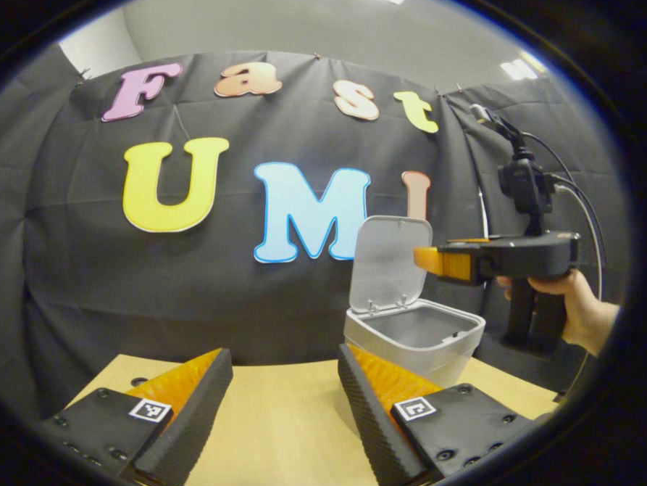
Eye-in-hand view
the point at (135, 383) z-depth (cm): 35.7
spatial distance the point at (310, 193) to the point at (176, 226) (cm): 39.1
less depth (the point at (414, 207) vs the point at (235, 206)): point at (235, 206)
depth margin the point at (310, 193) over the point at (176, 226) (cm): 12.3
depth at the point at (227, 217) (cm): 59.0
